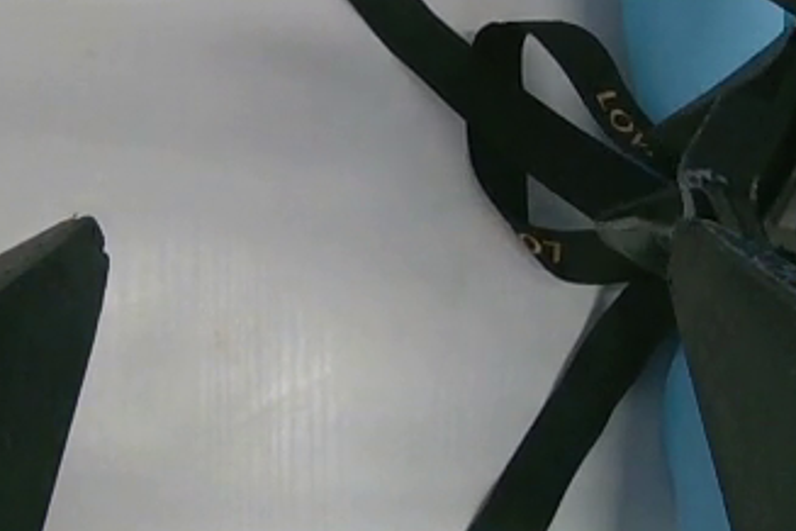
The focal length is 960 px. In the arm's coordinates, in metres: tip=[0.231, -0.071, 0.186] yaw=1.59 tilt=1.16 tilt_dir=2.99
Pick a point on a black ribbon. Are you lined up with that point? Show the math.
Black ribbon: at (522, 140)
Going straight down, the gripper lands at: (190, 303)
Offset right in the picture ~ 0.119 m
Offset up in the picture ~ 0.063 m
Picture right, in the arm's axes = (cos(yaw), sin(yaw)) = (cos(1.59), sin(1.59)) = (-0.019, 1.000)
Picture up, in the arm's axes = (-sin(yaw), cos(yaw)) = (-1.000, -0.019)
Move = offset right * picture right + offset up * picture up = 0.119 * (-0.019, 1.000) + 0.063 * (-1.000, -0.019) = (-0.065, 0.118) m
Goal = tip + move = (0.231, -0.071) + (-0.065, 0.118) = (0.166, 0.047) m
Distance to move = sqrt((-0.065)**2 + 0.118**2) = 0.135 m
Lined up (within 0.02 m)? 0.135 >= 0.02, so no
